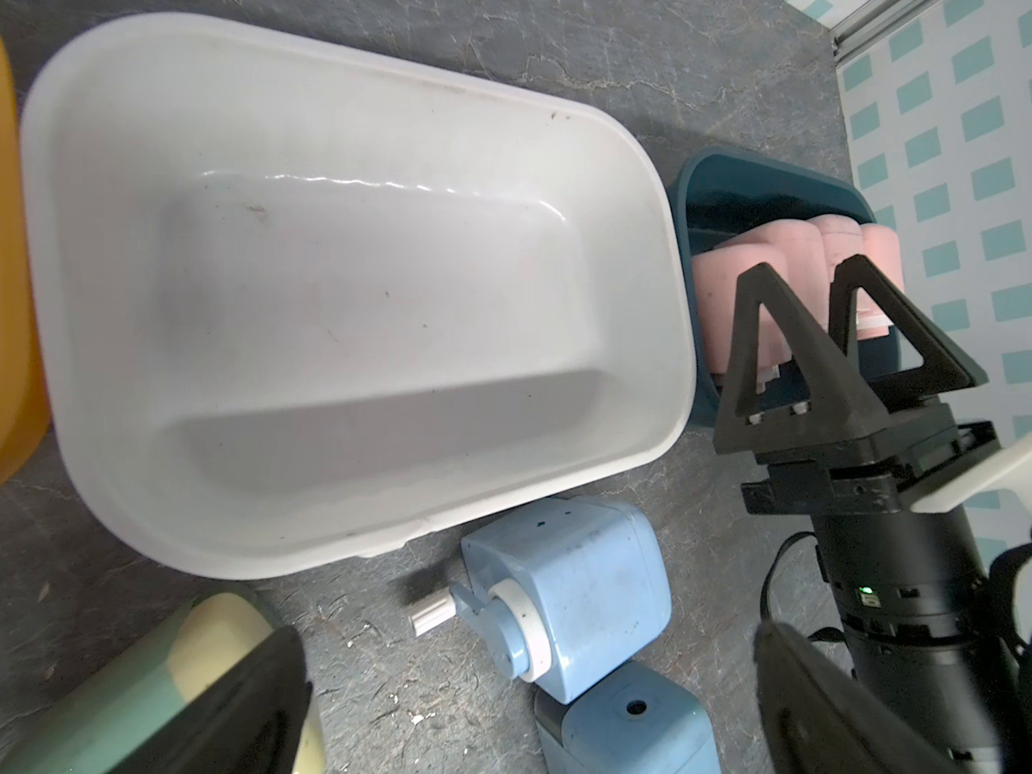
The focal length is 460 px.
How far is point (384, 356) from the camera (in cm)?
22.1
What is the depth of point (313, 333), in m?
0.21
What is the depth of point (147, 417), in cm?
17.0
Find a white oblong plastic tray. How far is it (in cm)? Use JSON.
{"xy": [360, 283], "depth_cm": 21.9}
